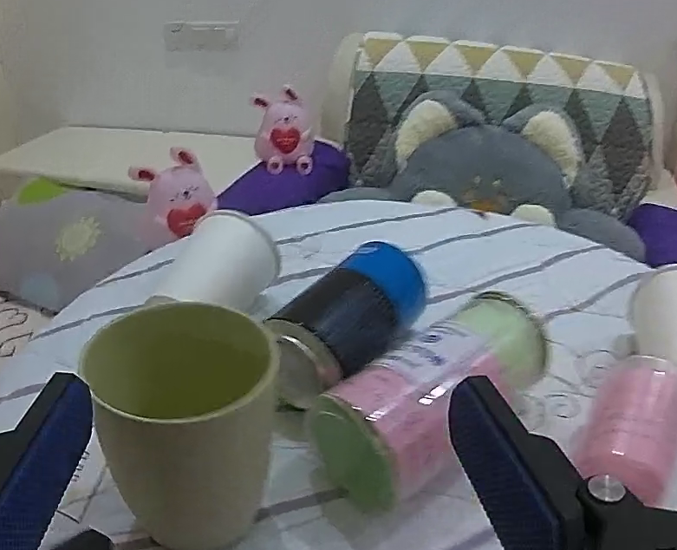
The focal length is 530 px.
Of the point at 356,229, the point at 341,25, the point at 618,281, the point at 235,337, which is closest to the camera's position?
the point at 235,337

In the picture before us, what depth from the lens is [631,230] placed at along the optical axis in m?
0.852

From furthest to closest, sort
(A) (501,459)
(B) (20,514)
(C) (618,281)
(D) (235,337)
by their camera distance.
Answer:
(C) (618,281) → (D) (235,337) → (A) (501,459) → (B) (20,514)

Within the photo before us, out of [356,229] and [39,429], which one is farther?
[356,229]

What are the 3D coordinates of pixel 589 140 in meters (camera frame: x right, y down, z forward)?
(0.505, -0.255, 0.962)

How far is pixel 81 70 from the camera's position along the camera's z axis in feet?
4.965

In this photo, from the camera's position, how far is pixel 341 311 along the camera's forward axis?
297mm

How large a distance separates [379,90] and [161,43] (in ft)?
2.365

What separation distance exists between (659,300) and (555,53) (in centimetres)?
93.2

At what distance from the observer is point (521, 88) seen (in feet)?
3.283

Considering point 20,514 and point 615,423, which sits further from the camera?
point 615,423

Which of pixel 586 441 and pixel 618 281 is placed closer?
pixel 586 441

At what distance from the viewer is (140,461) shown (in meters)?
0.179

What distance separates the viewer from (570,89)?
0.979 metres

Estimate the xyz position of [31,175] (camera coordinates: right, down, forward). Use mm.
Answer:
(-845, -271, 1294)

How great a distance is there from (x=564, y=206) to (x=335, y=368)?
772mm

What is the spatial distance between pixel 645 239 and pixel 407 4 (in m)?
0.738

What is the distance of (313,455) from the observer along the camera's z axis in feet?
0.913

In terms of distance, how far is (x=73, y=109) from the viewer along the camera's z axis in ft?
5.260

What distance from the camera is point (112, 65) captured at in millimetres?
1465

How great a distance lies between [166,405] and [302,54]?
3.956ft

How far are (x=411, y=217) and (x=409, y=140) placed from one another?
526 millimetres

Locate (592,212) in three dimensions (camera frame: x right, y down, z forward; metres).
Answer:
(0.474, -0.107, 0.911)
